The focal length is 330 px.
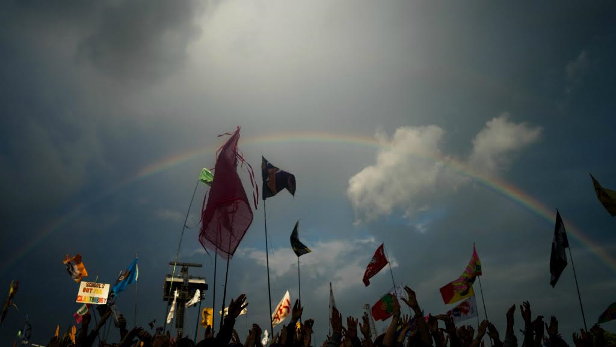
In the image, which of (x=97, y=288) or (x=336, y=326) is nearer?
(x=336, y=326)

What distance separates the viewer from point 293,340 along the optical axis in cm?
473

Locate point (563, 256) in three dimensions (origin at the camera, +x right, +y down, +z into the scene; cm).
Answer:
(1064, 345, 1356)

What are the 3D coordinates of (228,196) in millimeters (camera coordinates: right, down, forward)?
(-2017, 590, 8297)

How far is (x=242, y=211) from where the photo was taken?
8305 millimetres

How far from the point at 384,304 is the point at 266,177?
1049cm

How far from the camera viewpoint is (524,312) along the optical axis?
558cm

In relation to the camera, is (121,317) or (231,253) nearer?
(121,317)

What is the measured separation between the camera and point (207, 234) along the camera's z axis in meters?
8.01

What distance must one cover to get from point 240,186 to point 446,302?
602 inches

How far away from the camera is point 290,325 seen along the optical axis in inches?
184

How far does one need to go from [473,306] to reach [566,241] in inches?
218

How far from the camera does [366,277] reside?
20.7 metres

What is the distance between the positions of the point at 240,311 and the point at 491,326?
458 cm

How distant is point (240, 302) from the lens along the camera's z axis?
399 cm

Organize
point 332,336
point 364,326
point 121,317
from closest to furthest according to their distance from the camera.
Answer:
point 332,336 → point 364,326 → point 121,317

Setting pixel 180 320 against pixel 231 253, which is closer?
pixel 231 253

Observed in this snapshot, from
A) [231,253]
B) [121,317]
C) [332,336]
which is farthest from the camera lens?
[231,253]

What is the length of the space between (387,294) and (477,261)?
218 inches

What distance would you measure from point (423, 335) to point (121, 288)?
24.0m

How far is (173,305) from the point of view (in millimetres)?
32719

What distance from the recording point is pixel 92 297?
24.7 meters

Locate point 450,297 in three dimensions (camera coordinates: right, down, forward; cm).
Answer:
(809, 706, 1850)
